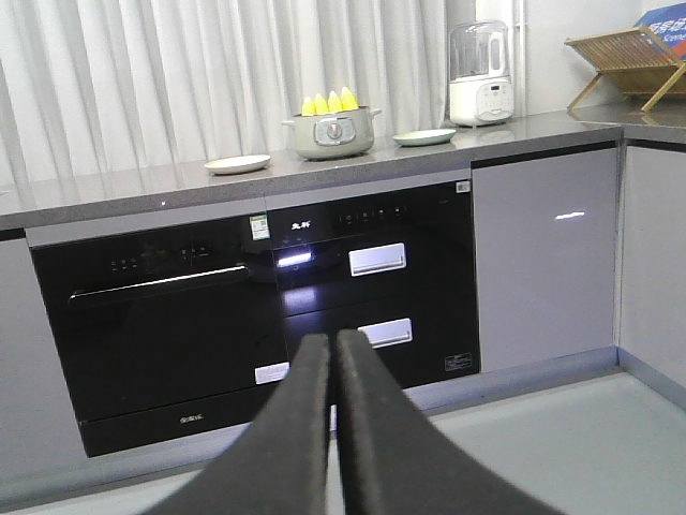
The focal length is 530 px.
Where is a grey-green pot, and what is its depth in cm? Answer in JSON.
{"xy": [333, 133], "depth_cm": 151.0}
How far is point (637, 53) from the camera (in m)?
1.812
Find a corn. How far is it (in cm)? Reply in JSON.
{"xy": [332, 102], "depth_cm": 168.7}
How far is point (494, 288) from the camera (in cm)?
162.4
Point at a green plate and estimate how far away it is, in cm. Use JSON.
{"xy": [423, 135], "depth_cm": 173.1}
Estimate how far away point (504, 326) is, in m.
1.669
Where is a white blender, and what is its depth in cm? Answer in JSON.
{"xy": [479, 73], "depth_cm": 198.2}
